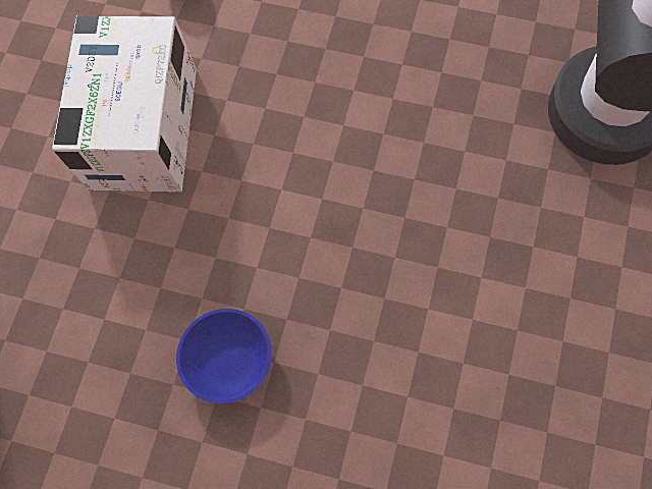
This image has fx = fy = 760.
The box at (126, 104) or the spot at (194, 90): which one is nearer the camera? box at (126, 104)
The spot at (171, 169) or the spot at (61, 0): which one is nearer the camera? spot at (171, 169)
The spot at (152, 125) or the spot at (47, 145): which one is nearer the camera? spot at (152, 125)
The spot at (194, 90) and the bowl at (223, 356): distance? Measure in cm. 27.0
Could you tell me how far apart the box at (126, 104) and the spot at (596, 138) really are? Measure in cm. 41.3
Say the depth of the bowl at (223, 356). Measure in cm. 65.7
